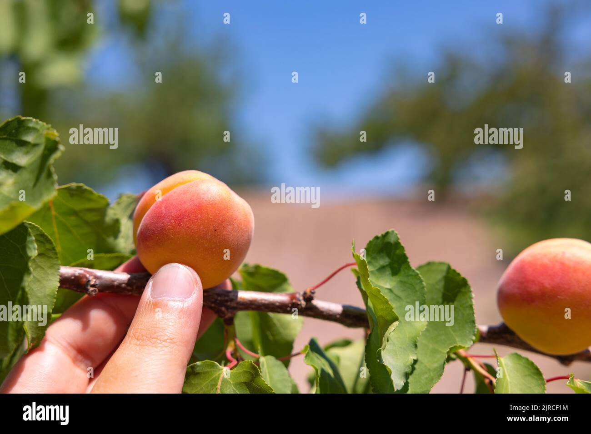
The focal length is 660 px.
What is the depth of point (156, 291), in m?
0.237
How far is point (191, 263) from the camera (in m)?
0.248
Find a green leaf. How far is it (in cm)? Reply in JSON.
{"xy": [388, 309], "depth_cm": 22.9}
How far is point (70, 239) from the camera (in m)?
0.277
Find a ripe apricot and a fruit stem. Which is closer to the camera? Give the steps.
Ripe apricot: pixel (194, 226), depth ≈ 24.3 cm
Fruit stem: pixel (327, 278), depth ≈ 27.0 cm
Depths: 24.3 < 27.0
Answer: ripe apricot
